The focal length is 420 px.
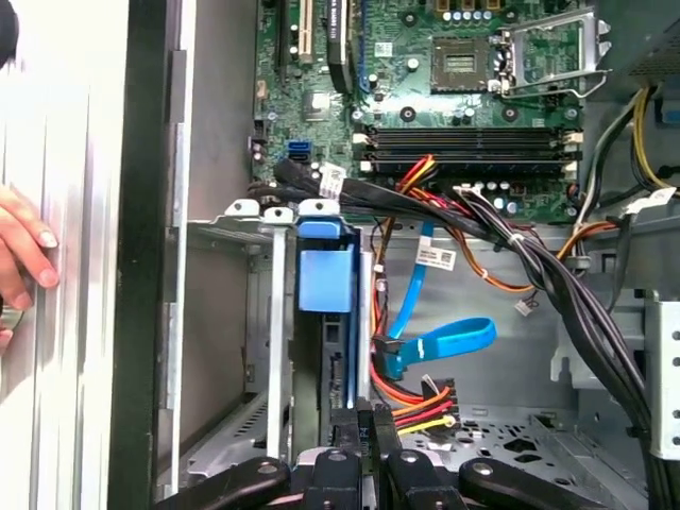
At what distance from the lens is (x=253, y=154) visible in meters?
0.322

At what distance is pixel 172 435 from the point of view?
0.579ft

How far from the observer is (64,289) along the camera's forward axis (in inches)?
14.34

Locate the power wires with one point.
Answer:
(423, 402)

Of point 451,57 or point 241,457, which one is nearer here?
point 241,457

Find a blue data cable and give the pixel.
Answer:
(441, 339)

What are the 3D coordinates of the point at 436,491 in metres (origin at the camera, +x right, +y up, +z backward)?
(0.021, -0.049, -0.089)

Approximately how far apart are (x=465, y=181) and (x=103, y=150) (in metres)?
0.305

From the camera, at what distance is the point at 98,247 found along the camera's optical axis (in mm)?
361

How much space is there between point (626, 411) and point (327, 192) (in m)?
0.188

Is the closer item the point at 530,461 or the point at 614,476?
the point at 614,476

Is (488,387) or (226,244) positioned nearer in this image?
(226,244)

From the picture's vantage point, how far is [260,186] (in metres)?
0.295

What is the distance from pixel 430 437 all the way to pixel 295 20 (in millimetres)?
322

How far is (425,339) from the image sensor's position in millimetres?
219

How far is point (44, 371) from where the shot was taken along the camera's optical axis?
36.4cm

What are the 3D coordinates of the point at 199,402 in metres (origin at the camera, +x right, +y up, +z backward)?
(-0.079, -0.081, -0.239)

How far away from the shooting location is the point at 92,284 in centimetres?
36.1

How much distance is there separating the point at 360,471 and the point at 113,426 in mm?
118
